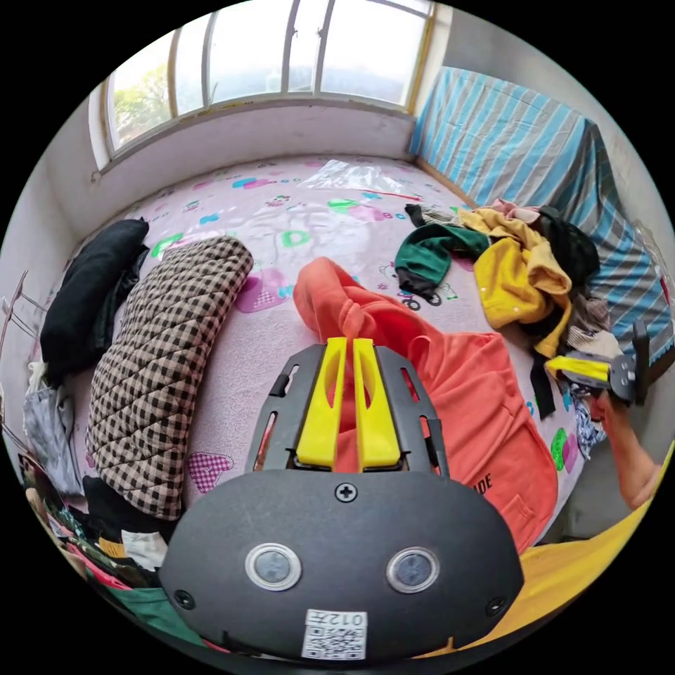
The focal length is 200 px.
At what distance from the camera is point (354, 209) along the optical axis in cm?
62.8

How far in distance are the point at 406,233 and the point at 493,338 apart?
1.444 feet

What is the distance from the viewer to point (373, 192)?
72.9cm

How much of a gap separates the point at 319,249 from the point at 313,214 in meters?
0.207

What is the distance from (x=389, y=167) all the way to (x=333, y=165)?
488 mm

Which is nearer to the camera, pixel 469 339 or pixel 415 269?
pixel 469 339

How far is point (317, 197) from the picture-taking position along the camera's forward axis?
2.135ft

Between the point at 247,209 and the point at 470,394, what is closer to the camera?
the point at 470,394

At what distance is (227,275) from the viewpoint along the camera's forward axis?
0.335 metres

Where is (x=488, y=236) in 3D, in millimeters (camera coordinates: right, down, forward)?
(550, -395, 545)

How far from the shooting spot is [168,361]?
22.9cm

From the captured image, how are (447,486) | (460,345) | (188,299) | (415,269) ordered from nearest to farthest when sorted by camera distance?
1. (447,486)
2. (188,299)
3. (460,345)
4. (415,269)

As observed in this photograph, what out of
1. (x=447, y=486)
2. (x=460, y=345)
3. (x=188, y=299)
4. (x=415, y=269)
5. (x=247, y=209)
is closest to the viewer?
(x=447, y=486)

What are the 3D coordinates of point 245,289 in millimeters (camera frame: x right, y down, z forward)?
(-219, -124, 414)

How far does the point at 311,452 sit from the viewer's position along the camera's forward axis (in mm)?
64

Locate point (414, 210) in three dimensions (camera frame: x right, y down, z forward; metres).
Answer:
(0.289, -0.516, 0.638)

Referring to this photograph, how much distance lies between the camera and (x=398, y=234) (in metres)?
0.581

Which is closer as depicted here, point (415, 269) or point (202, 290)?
point (202, 290)

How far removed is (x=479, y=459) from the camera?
26.4 cm

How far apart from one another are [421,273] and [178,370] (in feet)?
1.857

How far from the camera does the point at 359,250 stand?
20.29 inches

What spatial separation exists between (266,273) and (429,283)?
407 millimetres
